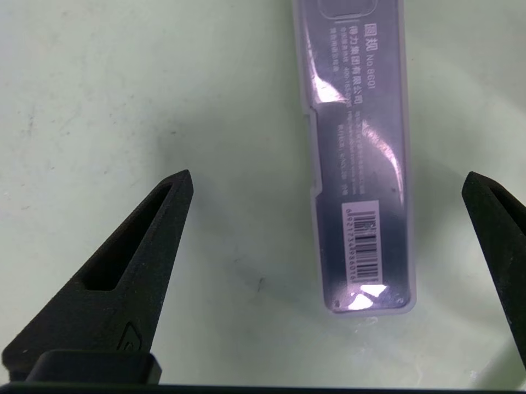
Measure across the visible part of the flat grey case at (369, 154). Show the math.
True span ~ 3.2 cm
Opposite edges: (313, 158), (406, 153)
Span in the image = sqrt((406 - 313)**2 + (158 - 153)**2) = 93 px
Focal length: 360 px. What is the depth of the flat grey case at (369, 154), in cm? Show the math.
Distance from the camera = focal length * true span / span in the image = 360 * 3.2 / 93 = 12.4 cm
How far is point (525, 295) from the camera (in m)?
0.082
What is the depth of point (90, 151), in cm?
14.0
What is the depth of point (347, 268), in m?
0.130
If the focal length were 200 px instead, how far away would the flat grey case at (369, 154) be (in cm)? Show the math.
Distance from the camera = focal length * true span / span in the image = 200 * 3.2 / 93 = 6.9 cm
